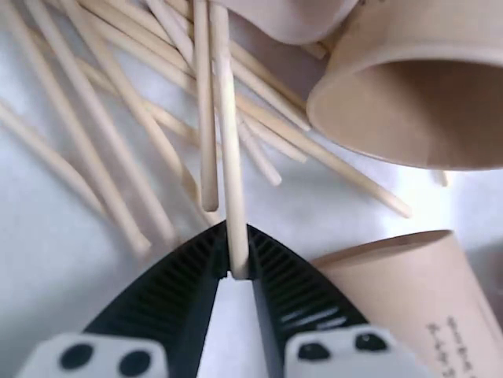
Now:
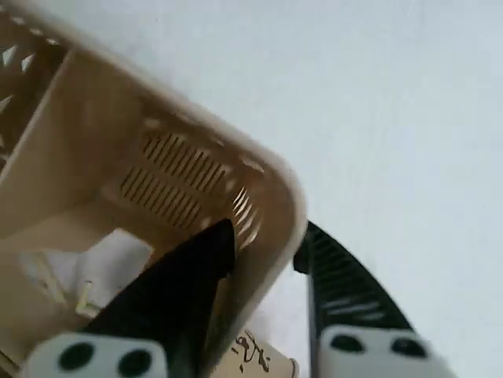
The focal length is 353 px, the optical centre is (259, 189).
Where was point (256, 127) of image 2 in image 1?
out of view
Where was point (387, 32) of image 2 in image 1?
out of view
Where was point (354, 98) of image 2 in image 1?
out of view
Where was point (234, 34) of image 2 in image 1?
out of view
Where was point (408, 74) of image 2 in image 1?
out of view
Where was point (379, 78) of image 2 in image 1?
out of view
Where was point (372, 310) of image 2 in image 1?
on the gripper
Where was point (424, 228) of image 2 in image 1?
out of view
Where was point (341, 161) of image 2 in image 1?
out of view
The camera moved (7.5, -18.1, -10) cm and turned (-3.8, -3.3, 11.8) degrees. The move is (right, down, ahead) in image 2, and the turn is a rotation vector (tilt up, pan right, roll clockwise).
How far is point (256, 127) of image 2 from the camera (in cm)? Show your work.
Match in image 1: out of view, so can't triangulate
Depth ≈ 26.0 cm
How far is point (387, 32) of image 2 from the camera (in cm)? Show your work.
Match in image 1: out of view, so can't triangulate
Depth ≈ 27.3 cm
